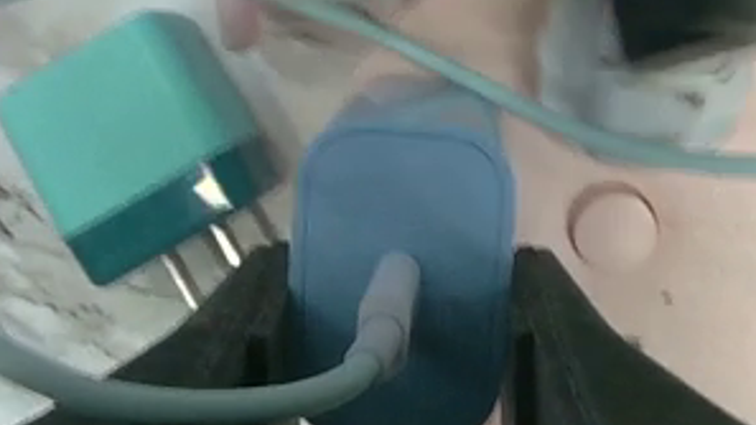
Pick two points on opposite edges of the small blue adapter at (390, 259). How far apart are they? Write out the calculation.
True size ≈ 2.7 cm
Endpoints: (291, 256), (509, 264)
Size in pixels = √((509 − 291)² + (264 − 256)²) = 218 px
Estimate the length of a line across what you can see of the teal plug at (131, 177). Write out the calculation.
True size ≈ 4.5 cm
Endpoints: (53, 222), (250, 111)
Size in pixels = √((250 − 53)² + (222 − 111)²) = 226 px
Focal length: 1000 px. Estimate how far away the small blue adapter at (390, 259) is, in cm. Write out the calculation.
Distance = focal length × true size / size in pixels = 1000 × 2.7 / 218 = 12.4 cm
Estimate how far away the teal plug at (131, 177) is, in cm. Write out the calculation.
Distance = focal length × true size / size in pixels = 1000 × 4.5 / 226 = 19.9 cm
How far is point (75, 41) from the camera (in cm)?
22.1
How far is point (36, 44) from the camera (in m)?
0.222
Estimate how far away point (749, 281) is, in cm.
16.5
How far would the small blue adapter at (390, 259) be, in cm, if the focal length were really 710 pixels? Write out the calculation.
Distance = focal length × true size / size in pixels = 710 × 2.7 / 218 = 8.8 cm
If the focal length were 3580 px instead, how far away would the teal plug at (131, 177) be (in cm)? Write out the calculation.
Distance = focal length × true size / size in pixels = 3580 × 4.5 / 226 = 71.3 cm
